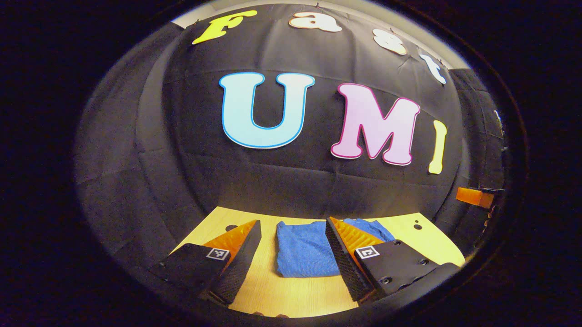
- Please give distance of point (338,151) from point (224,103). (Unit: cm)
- roughly 43.4cm
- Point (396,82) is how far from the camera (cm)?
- 37.8cm, roughly.
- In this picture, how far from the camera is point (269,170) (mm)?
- Maybe 502mm.
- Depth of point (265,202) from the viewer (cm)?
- Approximately 55.5cm.
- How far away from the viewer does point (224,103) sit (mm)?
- Depth: 421mm.
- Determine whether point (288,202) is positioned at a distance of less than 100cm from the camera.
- yes
